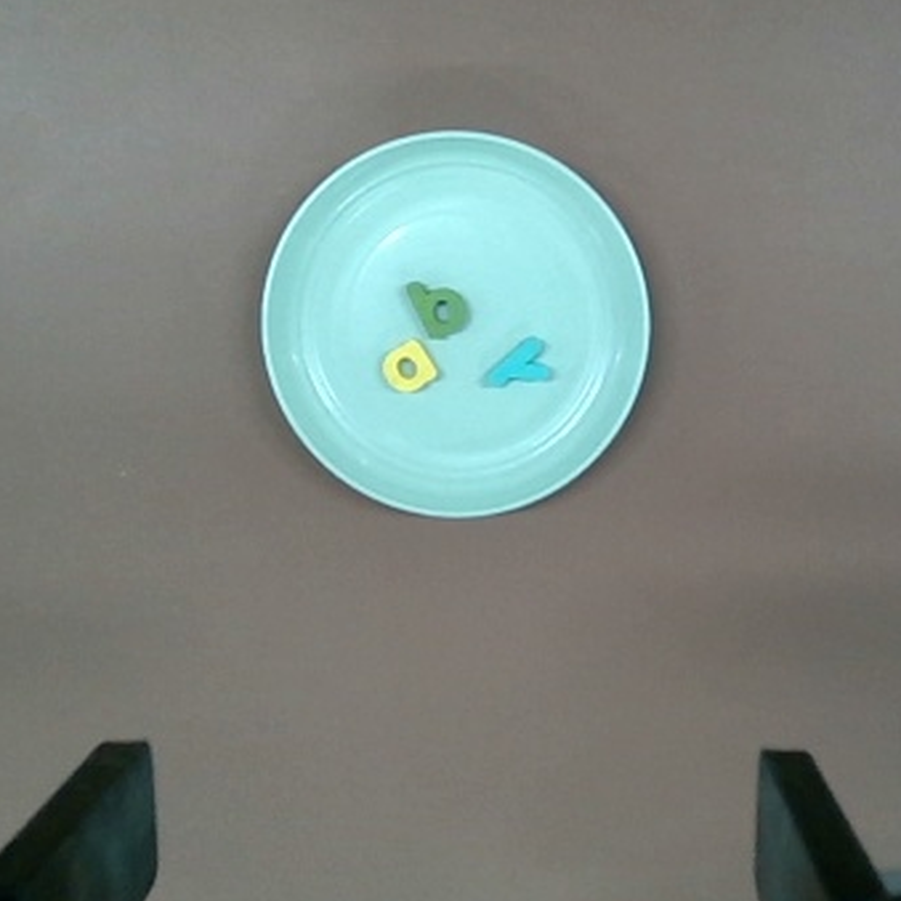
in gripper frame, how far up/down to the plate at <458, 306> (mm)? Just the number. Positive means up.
+63
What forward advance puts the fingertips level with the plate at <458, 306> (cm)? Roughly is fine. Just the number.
39
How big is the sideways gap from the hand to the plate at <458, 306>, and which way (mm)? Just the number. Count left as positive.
+25
